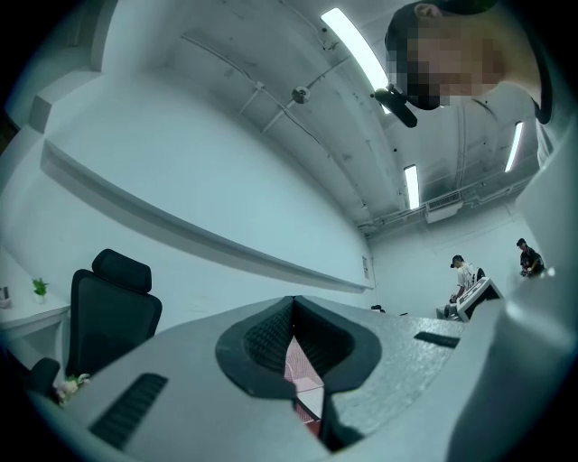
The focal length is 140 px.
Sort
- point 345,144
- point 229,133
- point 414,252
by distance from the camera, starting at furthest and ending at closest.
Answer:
1. point 414,252
2. point 345,144
3. point 229,133

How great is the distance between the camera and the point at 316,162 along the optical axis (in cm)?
217.8

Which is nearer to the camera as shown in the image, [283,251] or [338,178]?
[283,251]

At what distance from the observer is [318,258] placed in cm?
174.9

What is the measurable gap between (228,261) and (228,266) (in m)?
0.045

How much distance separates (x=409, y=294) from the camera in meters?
2.818

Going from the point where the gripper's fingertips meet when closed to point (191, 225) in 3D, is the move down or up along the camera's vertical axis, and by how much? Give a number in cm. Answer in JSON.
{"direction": "up", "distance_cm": 8.9}

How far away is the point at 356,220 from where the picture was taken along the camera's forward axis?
354.2cm

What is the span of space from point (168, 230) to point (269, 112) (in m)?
1.830

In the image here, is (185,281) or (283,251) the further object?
(283,251)

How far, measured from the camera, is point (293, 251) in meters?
1.448

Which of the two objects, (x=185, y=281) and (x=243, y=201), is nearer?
(x=185, y=281)

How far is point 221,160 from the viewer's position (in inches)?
43.19

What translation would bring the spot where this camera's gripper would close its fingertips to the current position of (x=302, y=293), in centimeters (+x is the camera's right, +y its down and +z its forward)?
(12.6, 70.6, 143.0)

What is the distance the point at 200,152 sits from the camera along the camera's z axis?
0.948 m

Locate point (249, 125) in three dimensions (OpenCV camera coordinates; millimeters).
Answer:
(-556, -1419, 1535)

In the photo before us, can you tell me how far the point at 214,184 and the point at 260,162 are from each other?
2.281 feet

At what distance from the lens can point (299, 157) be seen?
82.59 inches

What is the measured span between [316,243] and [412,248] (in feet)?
11.562

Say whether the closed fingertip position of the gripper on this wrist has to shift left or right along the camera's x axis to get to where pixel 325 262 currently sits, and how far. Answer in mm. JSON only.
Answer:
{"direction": "right", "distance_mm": 480}

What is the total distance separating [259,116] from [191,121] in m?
0.945

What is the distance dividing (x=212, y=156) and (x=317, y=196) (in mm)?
1726

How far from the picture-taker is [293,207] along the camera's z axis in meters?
1.691

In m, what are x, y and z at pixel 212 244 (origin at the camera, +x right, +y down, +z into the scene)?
(-0.621, 0.109, 0.993)

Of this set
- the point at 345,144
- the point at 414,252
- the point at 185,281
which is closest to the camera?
the point at 185,281

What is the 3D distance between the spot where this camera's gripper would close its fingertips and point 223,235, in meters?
0.967

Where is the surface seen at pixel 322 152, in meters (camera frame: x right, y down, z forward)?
(0.520, -1.264, 2.010)
